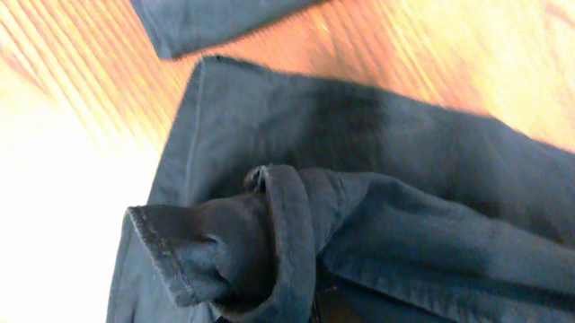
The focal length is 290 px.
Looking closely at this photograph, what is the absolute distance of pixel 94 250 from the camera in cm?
18.3

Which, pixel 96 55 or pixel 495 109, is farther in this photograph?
pixel 495 109

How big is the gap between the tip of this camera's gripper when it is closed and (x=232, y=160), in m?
0.120

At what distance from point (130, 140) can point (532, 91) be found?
1.229 ft

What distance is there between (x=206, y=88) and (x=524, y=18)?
1.086 ft

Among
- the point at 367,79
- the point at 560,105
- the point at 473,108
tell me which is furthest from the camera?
the point at 560,105

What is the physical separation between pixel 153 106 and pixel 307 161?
4.54 inches

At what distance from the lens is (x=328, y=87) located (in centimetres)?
23.4

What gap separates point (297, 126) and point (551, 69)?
0.292m

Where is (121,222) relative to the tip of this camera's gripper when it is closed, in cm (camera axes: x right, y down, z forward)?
(-10.8, 0.5, 9.2)

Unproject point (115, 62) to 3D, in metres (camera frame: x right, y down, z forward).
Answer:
(-0.115, -0.066, 0.191)

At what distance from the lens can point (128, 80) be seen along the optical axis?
0.193 metres

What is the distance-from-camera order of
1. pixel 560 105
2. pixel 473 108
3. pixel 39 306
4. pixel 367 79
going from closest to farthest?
pixel 39 306 < pixel 367 79 < pixel 473 108 < pixel 560 105

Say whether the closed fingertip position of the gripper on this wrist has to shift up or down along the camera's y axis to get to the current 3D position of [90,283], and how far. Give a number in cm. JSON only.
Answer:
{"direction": "down", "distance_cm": 4.3}

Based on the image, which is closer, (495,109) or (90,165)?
(90,165)

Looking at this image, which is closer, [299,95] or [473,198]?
[299,95]

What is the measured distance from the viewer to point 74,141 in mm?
183

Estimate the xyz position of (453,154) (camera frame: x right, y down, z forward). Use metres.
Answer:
(0.146, -0.007, 0.259)

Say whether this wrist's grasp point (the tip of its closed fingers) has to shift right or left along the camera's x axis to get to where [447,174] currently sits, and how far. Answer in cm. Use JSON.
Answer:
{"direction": "right", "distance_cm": 14.0}

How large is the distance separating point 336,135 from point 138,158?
0.143 meters

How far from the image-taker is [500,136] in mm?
278

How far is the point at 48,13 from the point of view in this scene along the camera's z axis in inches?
7.17

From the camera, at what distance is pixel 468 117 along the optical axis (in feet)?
0.888

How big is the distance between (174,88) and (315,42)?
114 mm

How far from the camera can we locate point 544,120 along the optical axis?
0.299 m

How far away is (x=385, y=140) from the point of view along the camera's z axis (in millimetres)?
242

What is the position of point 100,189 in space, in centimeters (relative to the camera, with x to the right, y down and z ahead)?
(-12.2, 1.8, 18.6)
